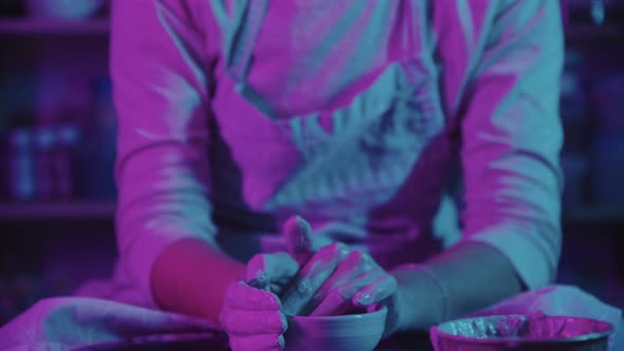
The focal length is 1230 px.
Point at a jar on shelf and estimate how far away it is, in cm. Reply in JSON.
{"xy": [21, 165], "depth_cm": 244.7}
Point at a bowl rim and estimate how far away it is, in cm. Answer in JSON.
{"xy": [516, 339], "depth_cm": 99.1}
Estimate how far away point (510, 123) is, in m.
1.536
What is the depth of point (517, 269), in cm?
144.9
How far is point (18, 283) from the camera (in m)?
2.560
